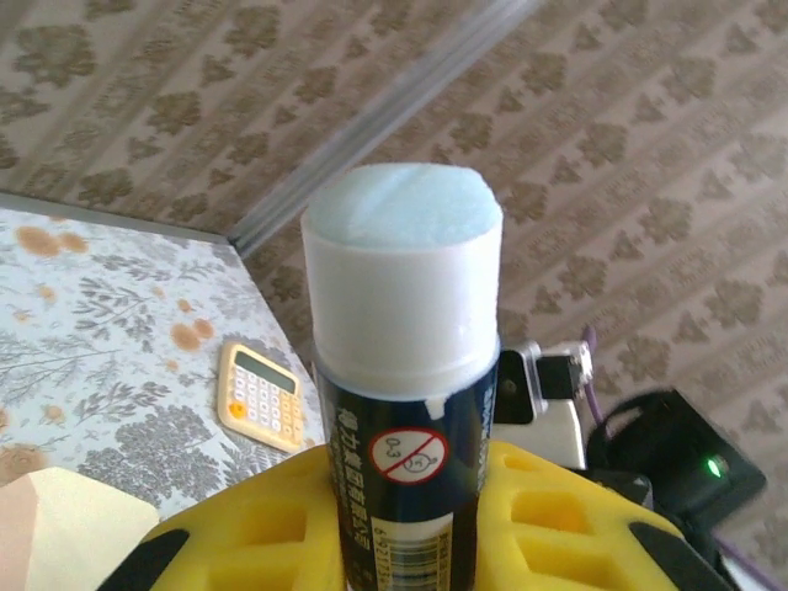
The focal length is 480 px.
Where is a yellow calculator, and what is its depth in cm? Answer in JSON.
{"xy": [259, 397], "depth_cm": 59.5}
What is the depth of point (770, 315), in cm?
62.5
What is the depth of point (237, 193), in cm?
78.0
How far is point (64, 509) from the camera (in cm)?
36.0
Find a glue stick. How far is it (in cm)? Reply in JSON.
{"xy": [403, 237], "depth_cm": 5.1}
